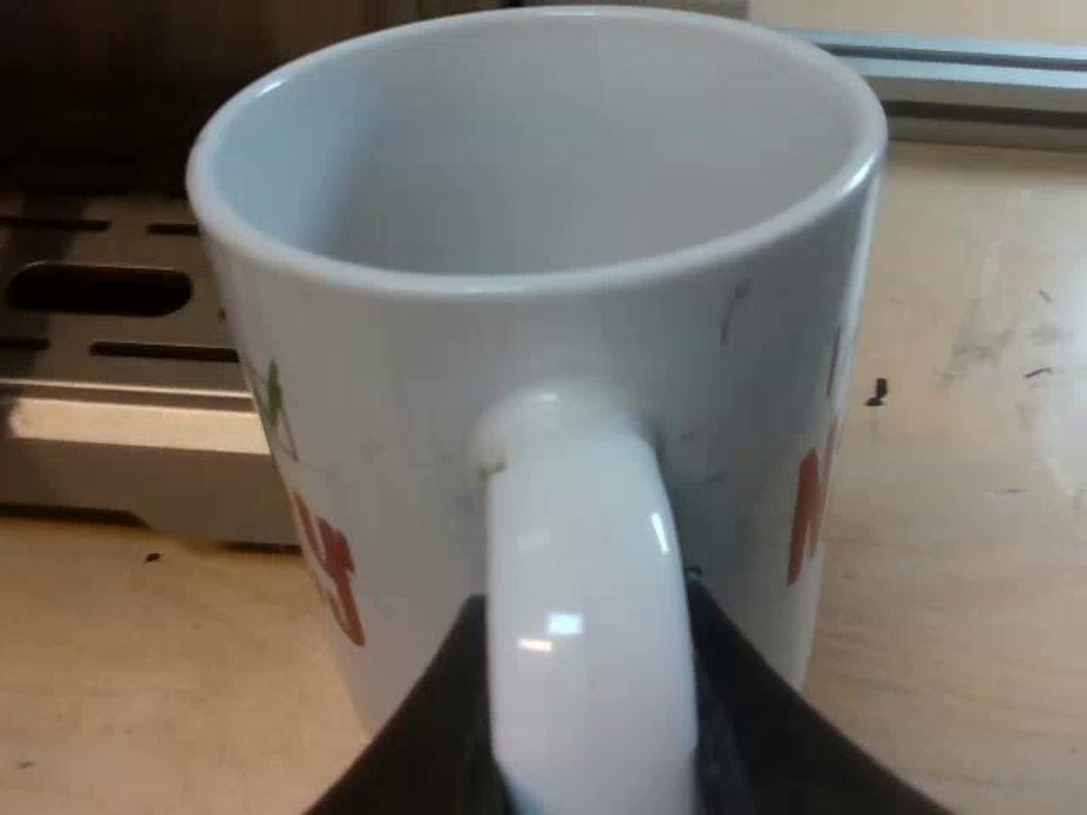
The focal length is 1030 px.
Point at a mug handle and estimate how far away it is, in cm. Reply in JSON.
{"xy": [590, 661], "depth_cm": 8.0}
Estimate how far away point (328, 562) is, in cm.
13.4
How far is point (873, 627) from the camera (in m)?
0.307
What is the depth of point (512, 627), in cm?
8.1
